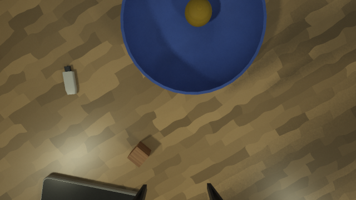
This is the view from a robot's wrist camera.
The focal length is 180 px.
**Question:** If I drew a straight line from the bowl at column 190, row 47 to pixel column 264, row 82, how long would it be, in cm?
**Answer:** around 11.0 centimetres

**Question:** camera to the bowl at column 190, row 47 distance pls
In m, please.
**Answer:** around 0.236 metres

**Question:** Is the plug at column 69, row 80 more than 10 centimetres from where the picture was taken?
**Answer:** yes

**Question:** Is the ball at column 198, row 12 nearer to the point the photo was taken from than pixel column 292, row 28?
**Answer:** yes

